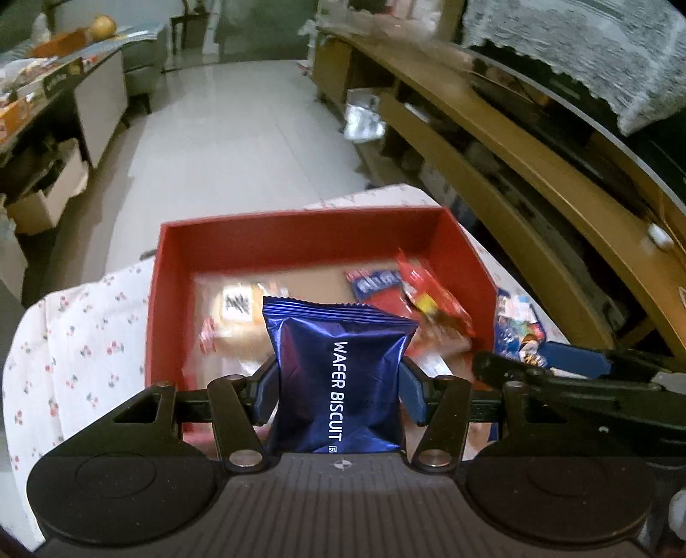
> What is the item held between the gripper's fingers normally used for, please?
It is a packet of wafer biscuits, which are normally eaten as a snack.
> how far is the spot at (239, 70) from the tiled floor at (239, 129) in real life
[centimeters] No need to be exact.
103 centimetres.
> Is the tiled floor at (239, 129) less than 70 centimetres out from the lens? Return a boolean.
False
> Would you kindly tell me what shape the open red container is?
The open red container is rectangular.
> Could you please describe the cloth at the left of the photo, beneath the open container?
It is a white cloth with a pattern of small reddish flowers.
